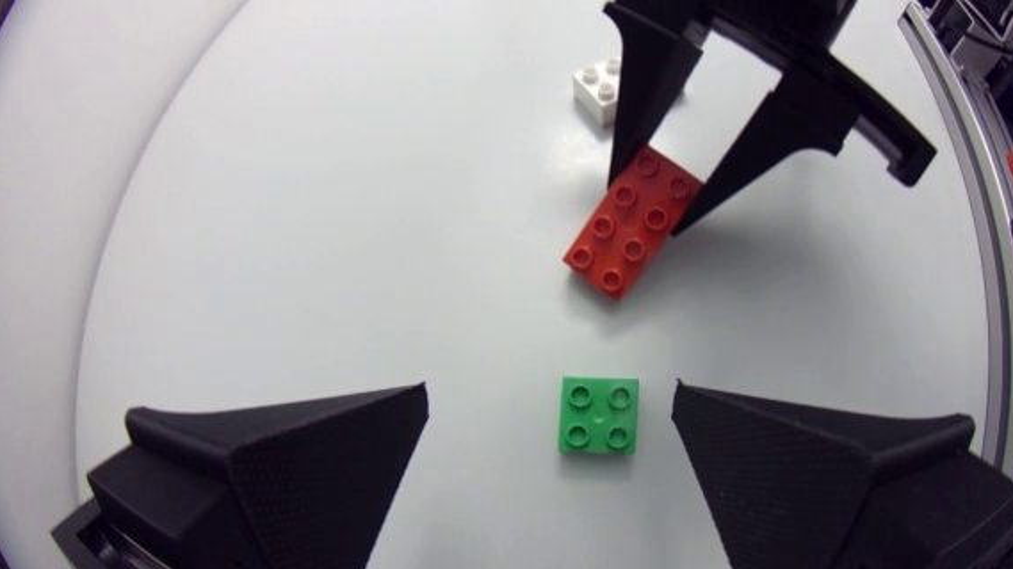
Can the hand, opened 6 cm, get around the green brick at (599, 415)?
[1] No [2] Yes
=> 2
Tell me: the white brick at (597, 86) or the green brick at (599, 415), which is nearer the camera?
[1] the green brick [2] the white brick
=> 1
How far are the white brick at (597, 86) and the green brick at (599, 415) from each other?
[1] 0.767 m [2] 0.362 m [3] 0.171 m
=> 3
